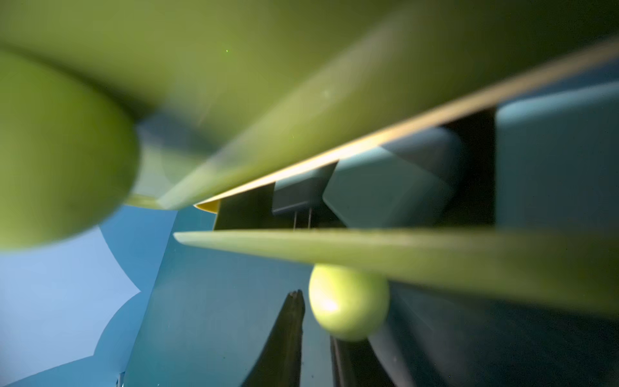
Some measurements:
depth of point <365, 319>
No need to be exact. 3 inches
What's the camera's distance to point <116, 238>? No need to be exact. 20 inches
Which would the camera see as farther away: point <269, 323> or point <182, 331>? point <182, 331>
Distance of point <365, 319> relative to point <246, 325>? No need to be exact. 6 inches
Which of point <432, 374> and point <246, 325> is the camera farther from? point <246, 325>
